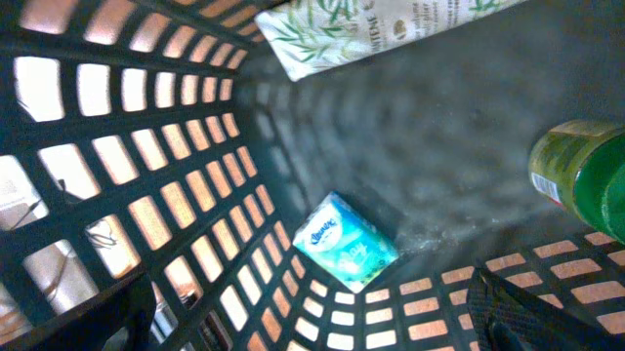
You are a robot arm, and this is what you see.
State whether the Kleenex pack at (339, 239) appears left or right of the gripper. I'd say right.
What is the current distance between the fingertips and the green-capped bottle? 19.9 cm.
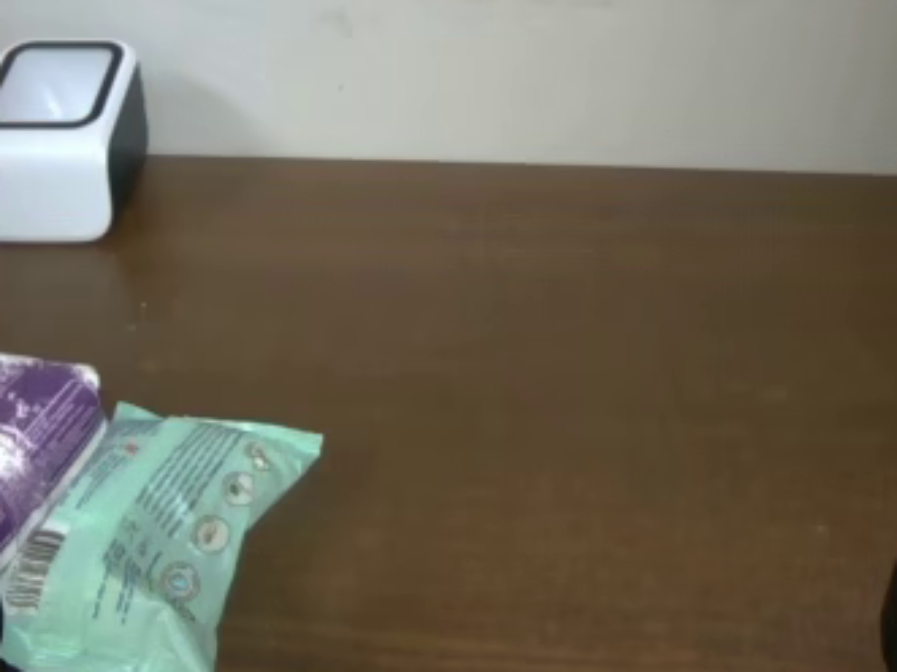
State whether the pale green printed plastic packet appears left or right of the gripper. I'd say left.
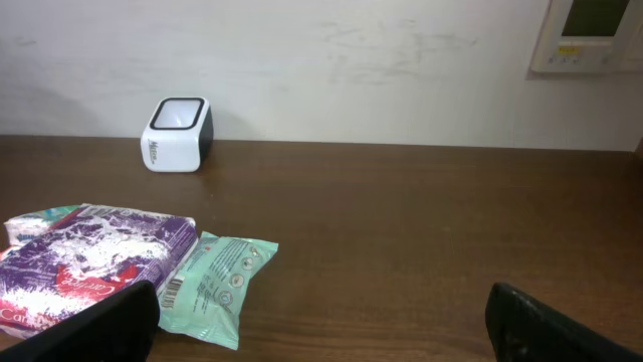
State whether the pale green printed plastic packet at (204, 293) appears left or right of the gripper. I'd say left.
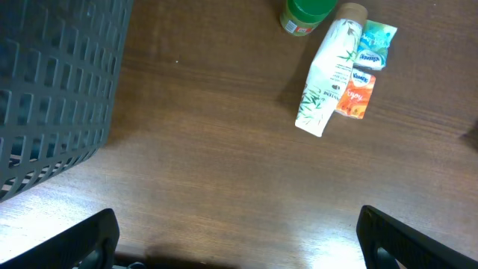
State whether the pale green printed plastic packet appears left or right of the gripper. I'd say right.
